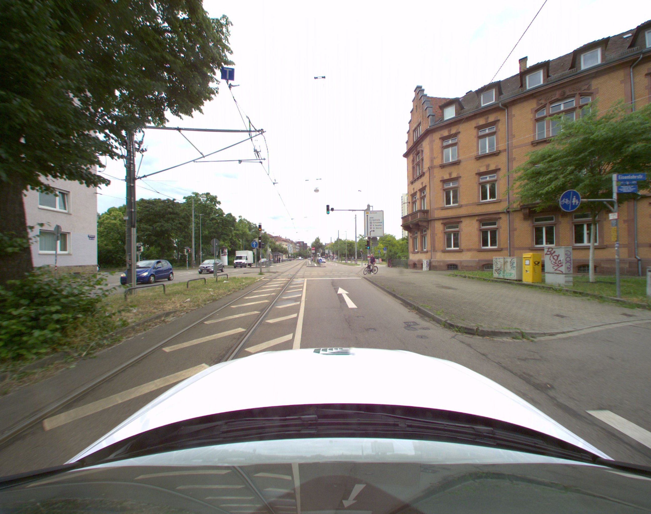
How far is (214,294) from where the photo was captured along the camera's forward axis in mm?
9078

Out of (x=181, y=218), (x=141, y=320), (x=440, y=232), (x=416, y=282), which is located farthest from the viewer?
(x=181, y=218)

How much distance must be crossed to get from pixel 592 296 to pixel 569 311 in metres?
2.23

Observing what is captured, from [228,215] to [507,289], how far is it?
4050 centimetres

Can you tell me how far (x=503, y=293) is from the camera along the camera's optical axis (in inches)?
326

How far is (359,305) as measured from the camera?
753 centimetres

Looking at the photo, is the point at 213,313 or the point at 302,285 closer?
the point at 213,313

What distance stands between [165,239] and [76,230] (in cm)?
2220

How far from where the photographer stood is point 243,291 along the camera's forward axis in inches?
432

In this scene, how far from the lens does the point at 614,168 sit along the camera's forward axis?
8.39 metres

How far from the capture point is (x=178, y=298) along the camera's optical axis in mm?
8144

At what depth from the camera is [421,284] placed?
11221 mm

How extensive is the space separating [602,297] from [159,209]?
44948 mm

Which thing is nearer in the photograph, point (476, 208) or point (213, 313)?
point (213, 313)

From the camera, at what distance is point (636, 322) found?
520cm

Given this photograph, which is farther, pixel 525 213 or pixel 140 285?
pixel 525 213

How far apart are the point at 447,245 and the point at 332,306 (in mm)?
19325

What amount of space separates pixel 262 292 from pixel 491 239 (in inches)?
901

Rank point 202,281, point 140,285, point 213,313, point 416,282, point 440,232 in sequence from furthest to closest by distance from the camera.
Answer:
point 440,232, point 202,281, point 416,282, point 140,285, point 213,313

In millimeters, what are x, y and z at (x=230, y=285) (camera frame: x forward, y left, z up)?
(12316, 5015, -1514)

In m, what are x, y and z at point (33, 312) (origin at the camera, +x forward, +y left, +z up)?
(3.68, 4.48, -0.85)

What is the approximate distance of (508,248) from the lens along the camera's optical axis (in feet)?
60.0

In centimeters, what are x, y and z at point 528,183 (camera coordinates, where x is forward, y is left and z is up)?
(971, -792, 282)
